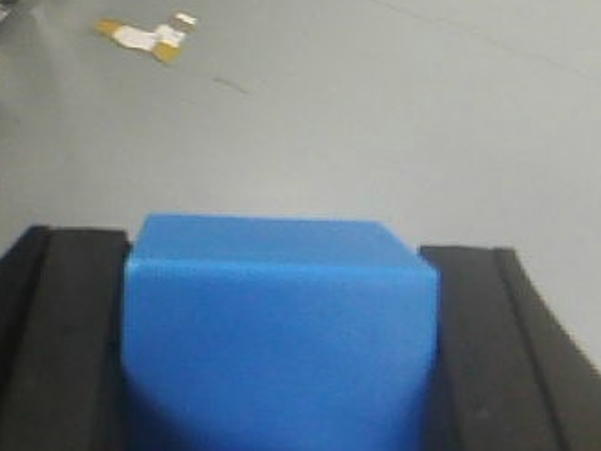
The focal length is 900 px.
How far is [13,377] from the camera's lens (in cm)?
8.8

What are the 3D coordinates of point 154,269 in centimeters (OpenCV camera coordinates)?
(-1.5, 0.4, 9.2)

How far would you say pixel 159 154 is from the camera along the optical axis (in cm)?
117.0

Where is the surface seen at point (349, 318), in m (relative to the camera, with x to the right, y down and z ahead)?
(0.005, 0.009, 0.095)

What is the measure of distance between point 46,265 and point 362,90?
3.563 feet

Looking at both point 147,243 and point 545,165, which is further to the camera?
point 545,165

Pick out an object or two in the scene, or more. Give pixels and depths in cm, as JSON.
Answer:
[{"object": "blue block", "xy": [280, 389], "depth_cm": 9.7}]

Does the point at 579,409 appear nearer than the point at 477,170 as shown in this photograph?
Yes

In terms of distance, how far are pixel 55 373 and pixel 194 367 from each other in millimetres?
14

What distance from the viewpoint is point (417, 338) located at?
0.317 feet

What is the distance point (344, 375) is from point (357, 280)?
0.010 metres

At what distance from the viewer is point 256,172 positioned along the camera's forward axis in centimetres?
111.0

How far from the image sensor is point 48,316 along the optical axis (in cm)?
9.5

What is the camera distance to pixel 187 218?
0.387ft

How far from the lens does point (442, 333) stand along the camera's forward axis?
0.096 metres

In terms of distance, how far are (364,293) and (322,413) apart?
1.4 centimetres

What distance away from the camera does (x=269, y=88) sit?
117.3cm
